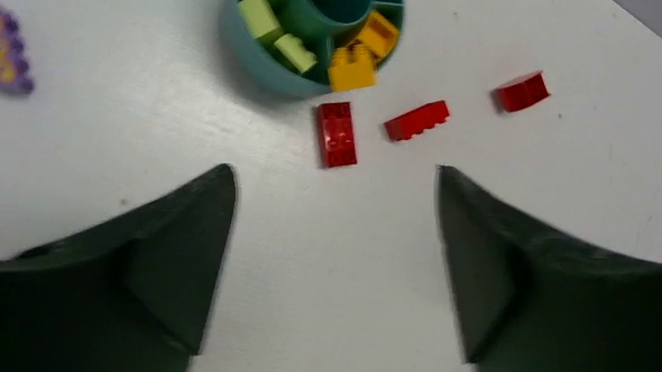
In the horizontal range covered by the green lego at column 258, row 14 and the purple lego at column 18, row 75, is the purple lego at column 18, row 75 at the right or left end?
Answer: Left
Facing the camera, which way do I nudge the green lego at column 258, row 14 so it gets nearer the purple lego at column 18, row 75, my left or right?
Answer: Right
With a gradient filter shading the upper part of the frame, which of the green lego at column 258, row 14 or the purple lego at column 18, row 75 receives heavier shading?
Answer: The green lego
